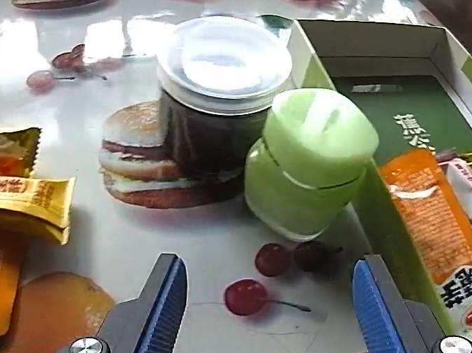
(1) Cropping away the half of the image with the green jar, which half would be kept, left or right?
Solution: Left
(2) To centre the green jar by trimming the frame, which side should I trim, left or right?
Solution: Left
